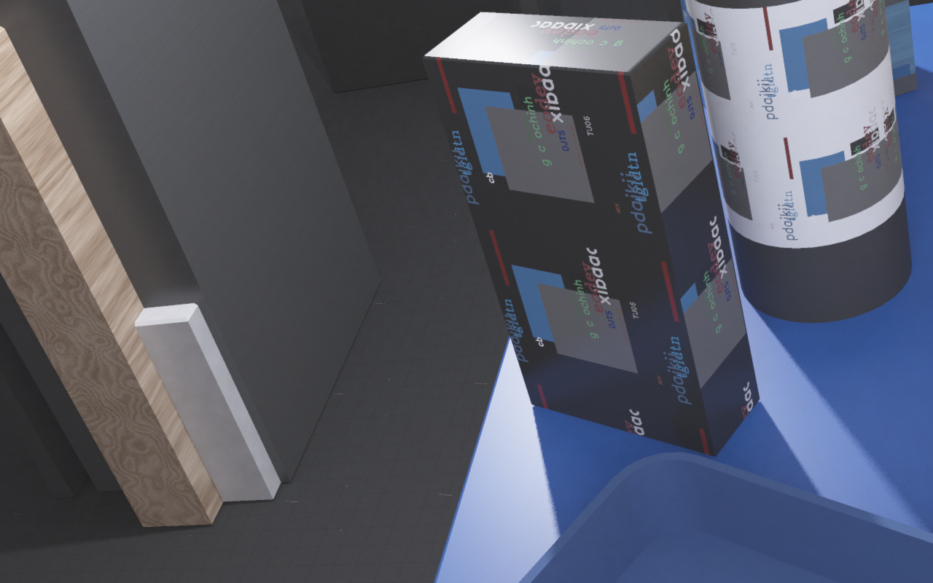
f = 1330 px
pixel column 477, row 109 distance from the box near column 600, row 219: 6.1 centimeters
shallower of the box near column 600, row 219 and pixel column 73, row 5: The box near column 600, row 219
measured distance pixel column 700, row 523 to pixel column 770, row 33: 18.6 centimeters
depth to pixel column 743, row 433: 53.3 centimeters
